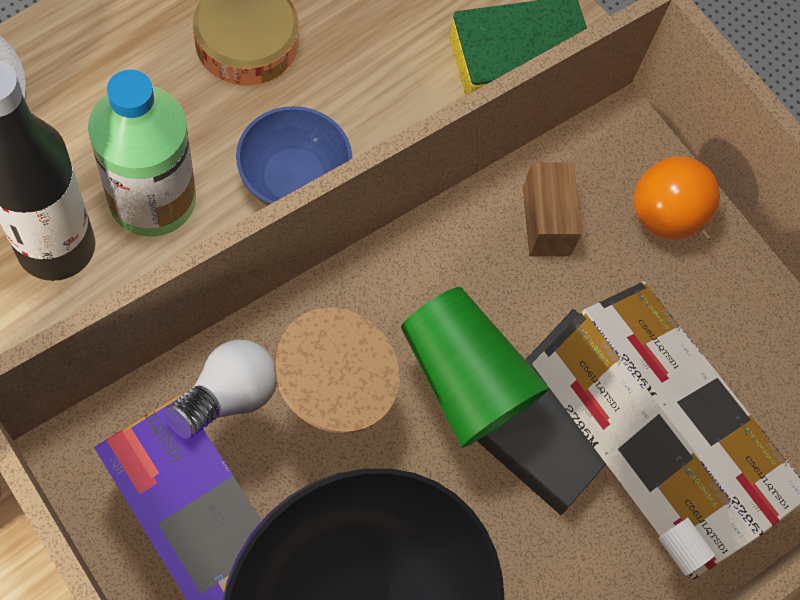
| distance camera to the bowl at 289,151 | 996 millimetres. |
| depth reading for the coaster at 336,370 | 830 millimetres. |
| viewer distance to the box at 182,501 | 790 millimetres. |
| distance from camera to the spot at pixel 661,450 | 846 millimetres. |
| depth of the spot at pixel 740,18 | 2226 millimetres. |
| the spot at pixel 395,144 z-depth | 874 millimetres. |
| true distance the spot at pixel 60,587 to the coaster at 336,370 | 244 millimetres. |
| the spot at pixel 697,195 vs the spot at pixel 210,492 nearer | The spot at pixel 210,492. |
